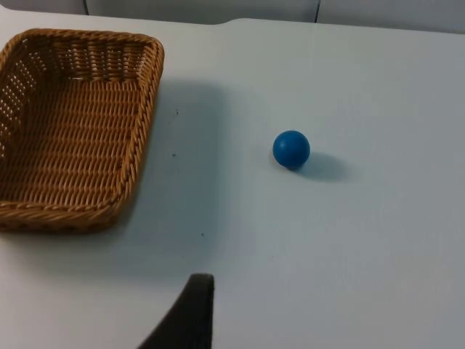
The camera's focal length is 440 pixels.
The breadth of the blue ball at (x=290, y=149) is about 1.7 inches.
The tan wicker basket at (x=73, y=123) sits 20.8 inches from the camera.
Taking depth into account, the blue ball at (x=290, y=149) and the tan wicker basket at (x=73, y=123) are 10.1 inches apart.
